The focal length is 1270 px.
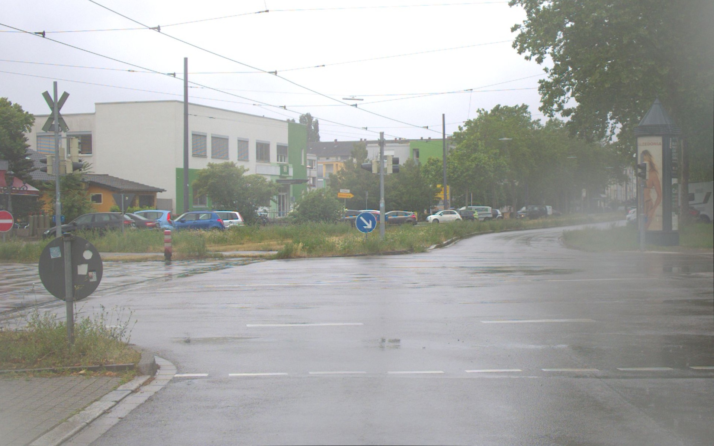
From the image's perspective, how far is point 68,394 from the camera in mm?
9991

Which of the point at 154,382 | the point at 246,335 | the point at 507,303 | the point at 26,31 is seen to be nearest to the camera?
the point at 26,31

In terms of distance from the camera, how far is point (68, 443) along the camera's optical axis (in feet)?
26.8

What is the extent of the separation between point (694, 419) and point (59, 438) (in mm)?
4360

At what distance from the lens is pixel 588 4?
50721mm

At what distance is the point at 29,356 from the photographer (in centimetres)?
1124

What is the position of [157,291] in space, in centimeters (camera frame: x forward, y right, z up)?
(2099, -324, -120)

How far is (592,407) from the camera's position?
9.45 meters

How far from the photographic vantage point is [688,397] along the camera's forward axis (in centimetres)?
990

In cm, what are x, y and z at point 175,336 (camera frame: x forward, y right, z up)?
(1453, -204, -134)

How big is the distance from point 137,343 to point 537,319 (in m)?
5.84

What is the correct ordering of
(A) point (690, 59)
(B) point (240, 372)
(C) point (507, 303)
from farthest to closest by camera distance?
(A) point (690, 59) → (C) point (507, 303) → (B) point (240, 372)

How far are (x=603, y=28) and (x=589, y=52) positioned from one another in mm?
3114

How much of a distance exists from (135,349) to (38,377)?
1495 mm

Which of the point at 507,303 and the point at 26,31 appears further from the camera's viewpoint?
the point at 507,303

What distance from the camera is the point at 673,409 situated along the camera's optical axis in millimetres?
9342

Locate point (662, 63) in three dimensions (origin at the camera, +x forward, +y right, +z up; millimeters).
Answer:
(48606, 11748, 5881)

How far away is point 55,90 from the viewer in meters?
38.3

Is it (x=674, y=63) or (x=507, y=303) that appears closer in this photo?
(x=507, y=303)

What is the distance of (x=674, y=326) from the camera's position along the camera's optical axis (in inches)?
613

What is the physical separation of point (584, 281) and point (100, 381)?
13605 mm

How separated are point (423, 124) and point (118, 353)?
2506 cm

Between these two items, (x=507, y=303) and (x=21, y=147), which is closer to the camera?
(x=507, y=303)
